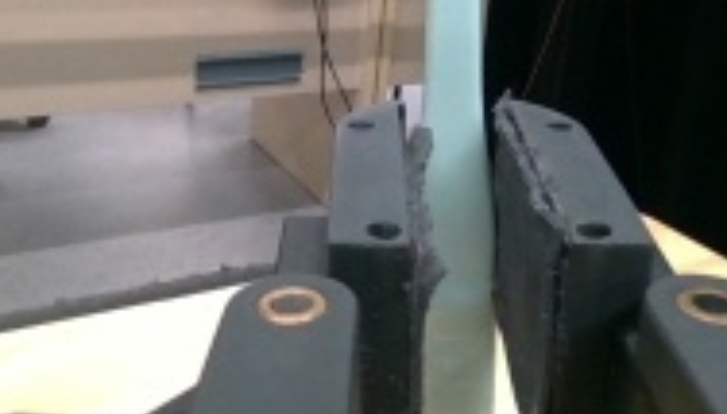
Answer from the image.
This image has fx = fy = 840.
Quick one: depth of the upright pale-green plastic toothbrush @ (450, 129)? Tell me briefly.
Around 0.10 metres.
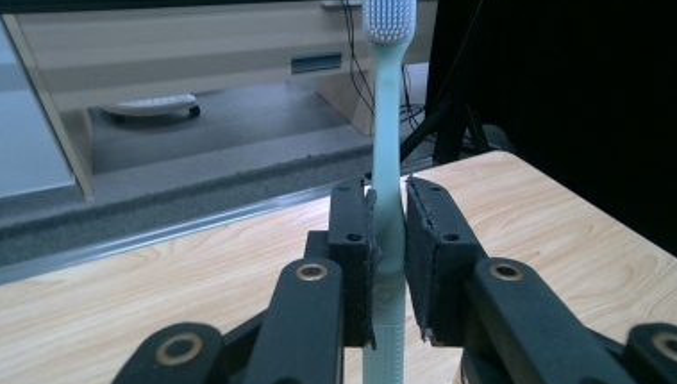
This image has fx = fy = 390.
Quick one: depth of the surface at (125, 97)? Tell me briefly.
Around 1.34 metres.
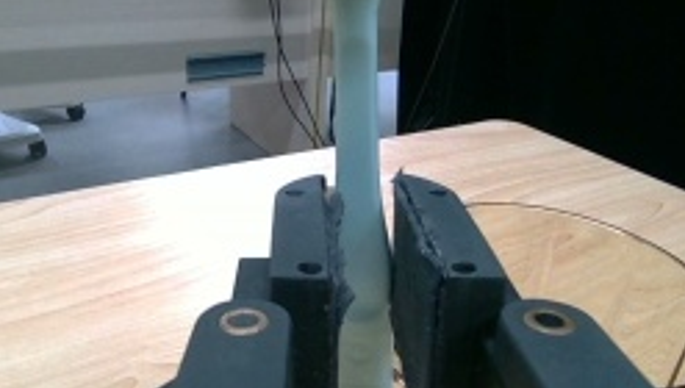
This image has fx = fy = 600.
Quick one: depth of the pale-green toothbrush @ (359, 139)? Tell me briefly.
Around 0.10 metres.
